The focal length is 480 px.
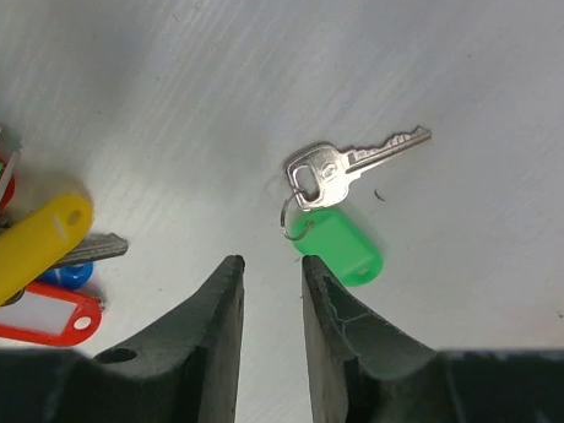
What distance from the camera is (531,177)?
189mm

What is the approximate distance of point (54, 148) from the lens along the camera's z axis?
141mm

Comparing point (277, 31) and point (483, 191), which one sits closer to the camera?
point (277, 31)

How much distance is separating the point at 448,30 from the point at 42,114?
12.3 cm

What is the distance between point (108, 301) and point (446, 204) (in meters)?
0.135

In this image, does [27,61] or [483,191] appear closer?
[27,61]

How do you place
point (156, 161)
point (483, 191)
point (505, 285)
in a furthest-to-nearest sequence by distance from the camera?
point (505, 285), point (483, 191), point (156, 161)

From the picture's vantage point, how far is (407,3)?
0.139m

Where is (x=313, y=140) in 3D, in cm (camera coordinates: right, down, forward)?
(1.0, -2.3, 15.8)

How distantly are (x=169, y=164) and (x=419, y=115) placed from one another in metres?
0.085

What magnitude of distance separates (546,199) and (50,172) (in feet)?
0.618

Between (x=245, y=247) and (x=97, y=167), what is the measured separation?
6.0cm

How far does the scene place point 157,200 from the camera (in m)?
0.159

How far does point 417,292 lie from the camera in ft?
0.705

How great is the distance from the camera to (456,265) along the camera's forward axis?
210 mm

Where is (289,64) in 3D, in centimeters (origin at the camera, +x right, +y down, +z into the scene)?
(0.2, -4.4, 14.2)

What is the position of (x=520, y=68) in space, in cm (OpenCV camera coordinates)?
(8.0, -4.8, 15.9)

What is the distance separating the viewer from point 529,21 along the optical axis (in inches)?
5.92

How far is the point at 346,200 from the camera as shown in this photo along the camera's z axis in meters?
0.176

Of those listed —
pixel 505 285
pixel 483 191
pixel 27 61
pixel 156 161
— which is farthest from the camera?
pixel 505 285

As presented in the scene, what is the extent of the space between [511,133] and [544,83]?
0.020 meters

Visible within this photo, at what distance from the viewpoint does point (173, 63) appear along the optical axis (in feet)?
0.441
